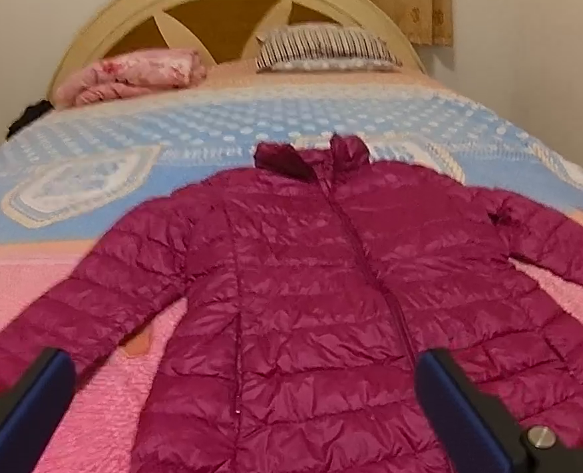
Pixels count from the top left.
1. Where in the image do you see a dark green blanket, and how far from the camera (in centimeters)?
I can't see the dark green blanket here.
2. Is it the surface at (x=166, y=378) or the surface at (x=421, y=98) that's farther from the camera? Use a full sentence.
Comparing the surface at (x=166, y=378) with the surface at (x=421, y=98), the object at greater depth is the surface at (x=421, y=98).
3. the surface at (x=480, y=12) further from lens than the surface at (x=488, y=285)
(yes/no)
Yes.
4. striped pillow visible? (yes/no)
Yes.
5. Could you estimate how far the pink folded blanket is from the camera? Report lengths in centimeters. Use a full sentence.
In camera coordinates, the pink folded blanket has a depth of 132.5 centimetres.
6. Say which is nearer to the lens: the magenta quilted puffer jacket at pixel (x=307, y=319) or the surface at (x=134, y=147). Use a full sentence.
Between the surface at (x=134, y=147) and the magenta quilted puffer jacket at pixel (x=307, y=319), the nearer to the camera turns out to be the magenta quilted puffer jacket at pixel (x=307, y=319).
